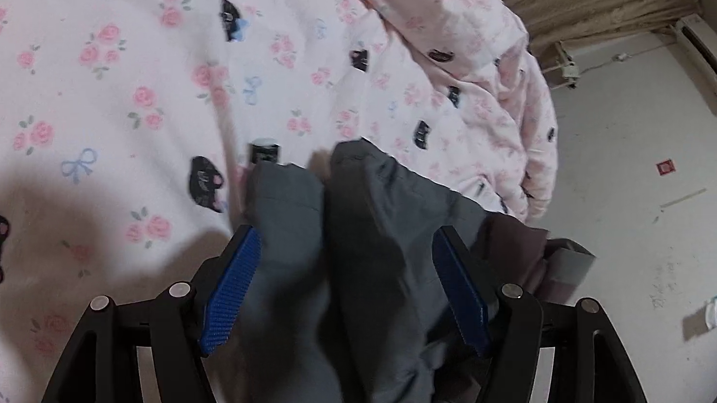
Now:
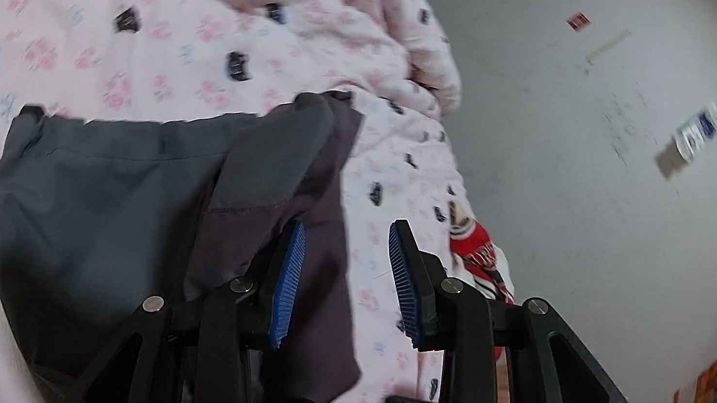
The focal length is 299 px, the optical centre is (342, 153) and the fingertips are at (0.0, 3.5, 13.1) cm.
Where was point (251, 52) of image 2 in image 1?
[433, 126]
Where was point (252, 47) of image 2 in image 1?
[435, 123]
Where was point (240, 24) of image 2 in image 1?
[433, 98]
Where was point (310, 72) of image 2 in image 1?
[464, 158]
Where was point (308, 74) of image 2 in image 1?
[462, 159]
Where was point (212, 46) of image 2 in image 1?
[410, 110]
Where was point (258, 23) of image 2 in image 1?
[444, 102]
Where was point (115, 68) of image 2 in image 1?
[351, 102]
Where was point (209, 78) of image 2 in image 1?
[402, 137]
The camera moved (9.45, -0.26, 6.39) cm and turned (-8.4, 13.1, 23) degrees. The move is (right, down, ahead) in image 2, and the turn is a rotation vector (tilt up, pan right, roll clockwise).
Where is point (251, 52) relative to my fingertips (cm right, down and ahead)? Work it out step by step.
Same point in image 1: (433, 126)
Lens distortion: too large to triangulate
Depth: about 28.6 cm
Right of the camera: about -9.5 cm
Down from the camera: about -10.5 cm
From the fingertips = (right, down, depth) - fingertips = (-9.5, -10.5, 28.6) - (0.0, 3.5, 13.1) = (-9.5, -14.0, 15.5) cm
Would closing now pinch that exact spot? no
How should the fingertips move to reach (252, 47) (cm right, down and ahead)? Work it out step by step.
Same point in image 1: (435, 123)
Lens distortion: too large to triangulate
Depth: about 28.7 cm
Right of the camera: about -9.4 cm
Down from the camera: about -11.0 cm
From the fingertips = (right, down, depth) - fingertips = (-9.4, -11.0, 28.7) - (0.0, 3.5, 13.1) = (-9.4, -14.5, 15.6) cm
Would closing now pinch that exact spot? no
